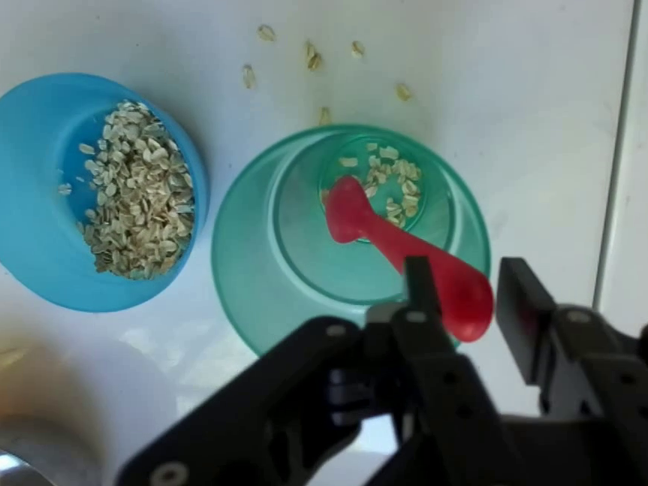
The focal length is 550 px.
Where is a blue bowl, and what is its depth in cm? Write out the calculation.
Location: (27, 188)
Edges: (23, 284), (144, 100)
Size in the image = √((144 - 23)² + (284 - 100)²) = 220 px
True size ≈ 11.5 cm
Depth = focal length · true size / size in the image = 550 · 11.5 / 220 = 28.8 cm
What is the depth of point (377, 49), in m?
0.288
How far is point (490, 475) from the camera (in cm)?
7.3
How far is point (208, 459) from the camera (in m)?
0.084
